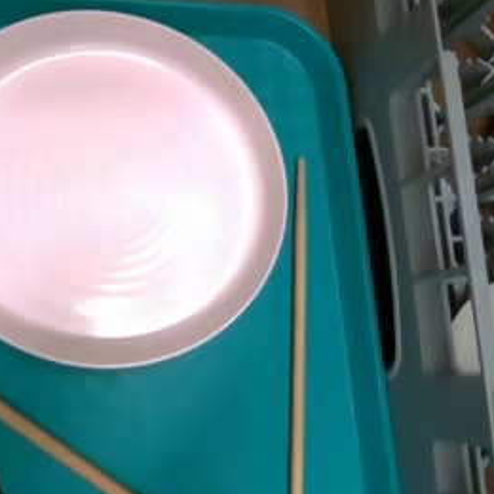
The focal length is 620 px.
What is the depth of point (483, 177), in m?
0.372
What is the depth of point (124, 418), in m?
0.320
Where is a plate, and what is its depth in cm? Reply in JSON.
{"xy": [97, 166], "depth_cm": 33.0}
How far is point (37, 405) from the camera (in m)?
0.306
